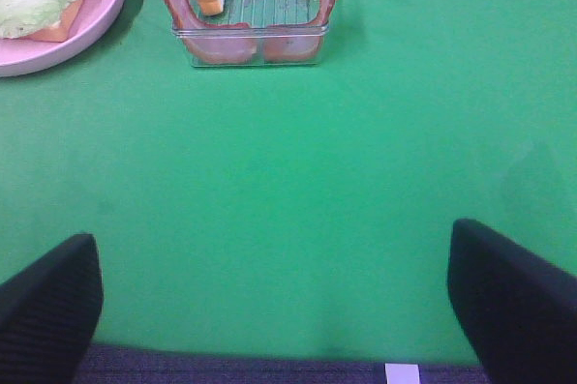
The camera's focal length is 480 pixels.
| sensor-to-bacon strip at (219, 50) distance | 0.42m. |
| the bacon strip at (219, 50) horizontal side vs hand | Left. |
